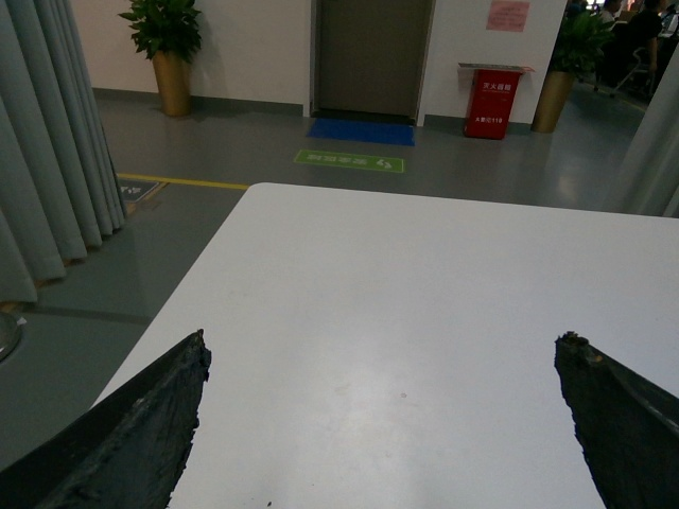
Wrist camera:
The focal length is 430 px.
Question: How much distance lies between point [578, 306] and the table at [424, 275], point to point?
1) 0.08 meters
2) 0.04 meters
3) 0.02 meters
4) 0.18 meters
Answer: 4

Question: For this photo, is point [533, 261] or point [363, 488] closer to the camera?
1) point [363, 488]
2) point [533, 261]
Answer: 1

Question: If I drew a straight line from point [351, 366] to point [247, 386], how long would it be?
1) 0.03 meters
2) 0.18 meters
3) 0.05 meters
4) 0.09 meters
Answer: 4

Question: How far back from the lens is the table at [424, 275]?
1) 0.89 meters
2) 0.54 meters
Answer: 2

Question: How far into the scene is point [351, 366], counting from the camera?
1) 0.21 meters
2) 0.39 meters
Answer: 2

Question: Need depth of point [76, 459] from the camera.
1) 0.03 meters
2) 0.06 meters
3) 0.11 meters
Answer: 2

